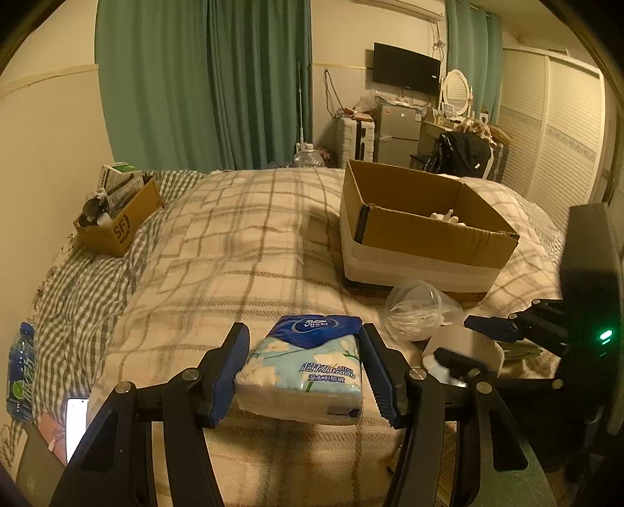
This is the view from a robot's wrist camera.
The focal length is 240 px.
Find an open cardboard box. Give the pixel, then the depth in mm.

column 425, row 234, 213mm

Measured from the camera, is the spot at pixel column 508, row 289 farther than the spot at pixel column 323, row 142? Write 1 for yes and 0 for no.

0

